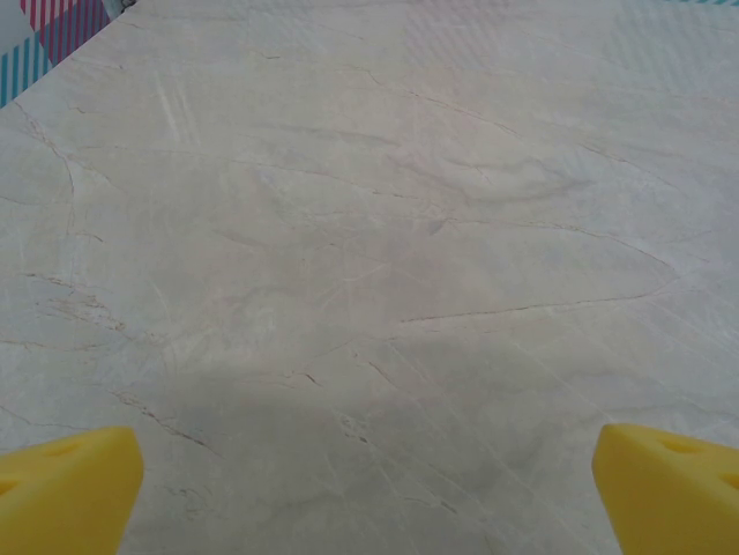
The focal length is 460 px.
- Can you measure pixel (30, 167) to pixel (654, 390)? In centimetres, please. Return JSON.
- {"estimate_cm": 29.3}
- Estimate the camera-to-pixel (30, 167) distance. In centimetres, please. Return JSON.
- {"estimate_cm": 22.6}
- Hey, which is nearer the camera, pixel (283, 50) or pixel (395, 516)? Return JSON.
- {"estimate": "pixel (395, 516)"}
